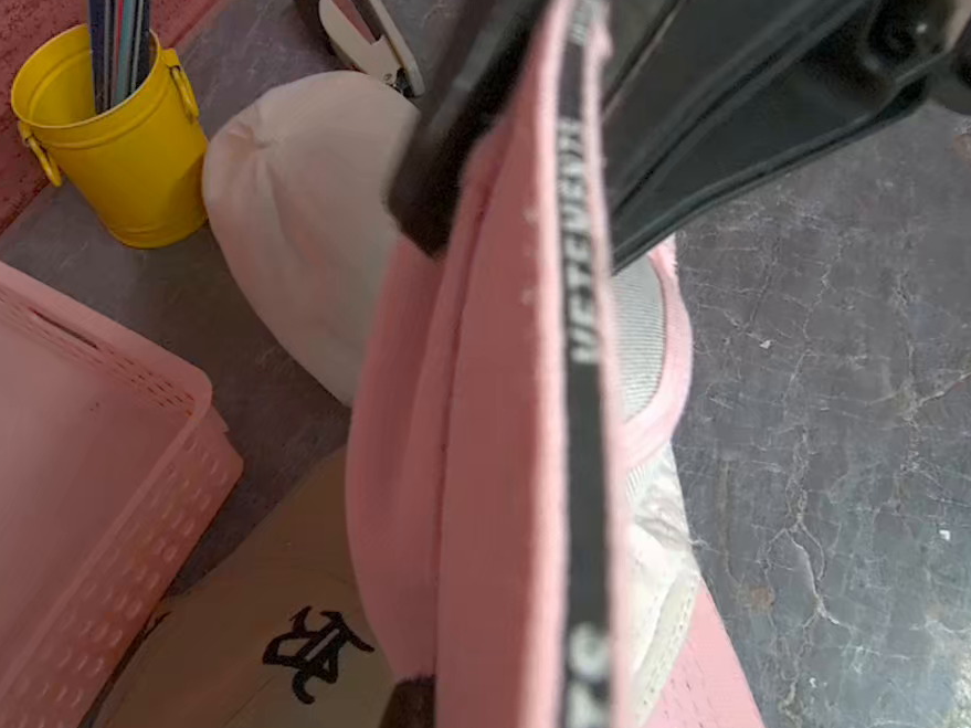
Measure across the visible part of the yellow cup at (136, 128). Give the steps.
Actual span ≈ 10.5 cm
Edges: (44, 169), (197, 102)
Apparent span = √((197 - 44)² + (169 - 102)²) = 167 px
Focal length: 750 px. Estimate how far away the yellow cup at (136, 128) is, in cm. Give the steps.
Distance = focal length · actual span / apparent span = 750 · 10.5 / 167 = 47.2 cm
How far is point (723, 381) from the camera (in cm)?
43.5
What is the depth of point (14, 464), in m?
0.457
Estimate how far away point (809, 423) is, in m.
0.417
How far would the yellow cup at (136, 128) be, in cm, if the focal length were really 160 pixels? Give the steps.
Distance = focal length · actual span / apparent span = 160 · 10.5 / 167 = 10.1 cm
